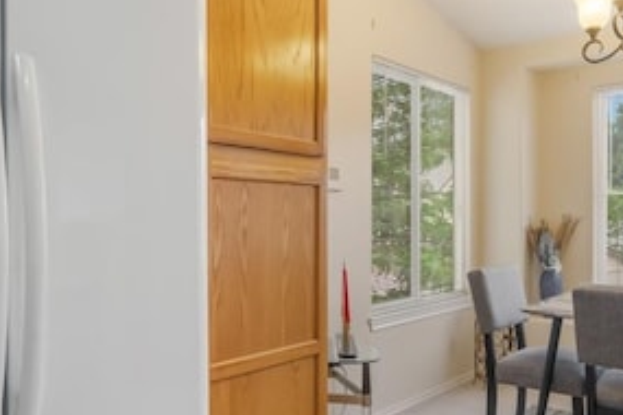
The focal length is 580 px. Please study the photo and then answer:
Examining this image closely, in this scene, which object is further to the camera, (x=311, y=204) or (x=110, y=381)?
(x=311, y=204)

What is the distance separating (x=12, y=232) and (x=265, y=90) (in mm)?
1113

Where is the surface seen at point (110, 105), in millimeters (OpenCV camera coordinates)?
(-411, -207, 1207)

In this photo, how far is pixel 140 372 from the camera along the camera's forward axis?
124 cm

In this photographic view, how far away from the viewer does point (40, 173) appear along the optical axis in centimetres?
102

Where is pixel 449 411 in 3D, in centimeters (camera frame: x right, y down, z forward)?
(88, 131, 361)

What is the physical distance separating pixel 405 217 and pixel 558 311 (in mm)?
1249

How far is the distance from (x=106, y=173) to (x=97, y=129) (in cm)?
9

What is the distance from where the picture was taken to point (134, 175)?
1246mm

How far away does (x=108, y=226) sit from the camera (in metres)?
1.20

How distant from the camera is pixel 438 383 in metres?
3.96

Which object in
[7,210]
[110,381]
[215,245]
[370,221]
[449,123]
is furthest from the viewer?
[449,123]

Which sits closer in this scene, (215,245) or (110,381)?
(110,381)

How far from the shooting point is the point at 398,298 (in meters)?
3.73

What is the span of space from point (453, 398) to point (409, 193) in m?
1.44

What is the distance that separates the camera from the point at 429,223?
406 centimetres

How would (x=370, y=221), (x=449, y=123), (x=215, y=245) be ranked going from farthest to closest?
1. (x=449, y=123)
2. (x=370, y=221)
3. (x=215, y=245)

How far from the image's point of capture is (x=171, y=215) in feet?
4.32

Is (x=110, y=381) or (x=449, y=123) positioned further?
(x=449, y=123)

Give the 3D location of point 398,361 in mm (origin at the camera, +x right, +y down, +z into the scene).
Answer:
(559, 978, 3603)

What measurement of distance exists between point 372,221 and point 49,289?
2577 mm

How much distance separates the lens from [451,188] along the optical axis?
14.1ft

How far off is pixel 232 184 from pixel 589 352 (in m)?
1.64
